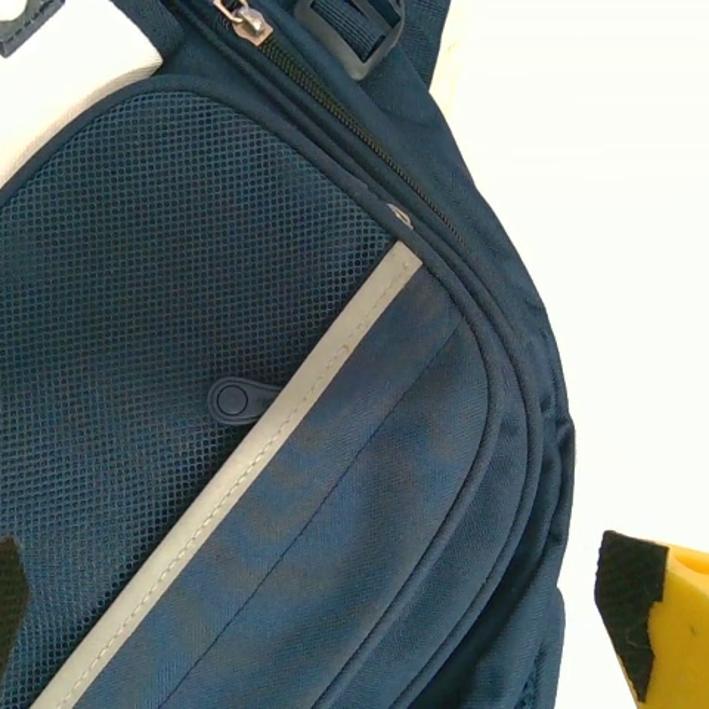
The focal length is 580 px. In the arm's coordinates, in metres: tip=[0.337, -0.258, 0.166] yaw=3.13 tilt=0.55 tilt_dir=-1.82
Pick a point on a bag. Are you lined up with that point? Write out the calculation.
Bag: pixel (186, 318)
Going straight down, the gripper lands at: (270, 499)
Gap right in the image ≈ -0.024 m
Gap up in the image ≈ 0.051 m
Image right, in the arm's axes = (cos(yaw), sin(yaw)) = (cos(3.13), sin(3.13)) = (-1.000, 0.012)
Image up, in the arm's axes = (-sin(yaw), cos(yaw)) = (-0.012, -1.000)
Move = gap right · image right + gap up · image up = -0.024 · (-1.000, 0.012) + 0.051 · (-0.012, -1.000) = (0.023, -0.051) m
Goal = tip + move = (0.337, -0.258) + (0.023, -0.051) = (0.360, -0.309) m
Distance to move = √(0.023² + (-0.051)²) = 0.056 m
Lined up (within 0.02 m)? 0.056 ≥ 0.02, so no
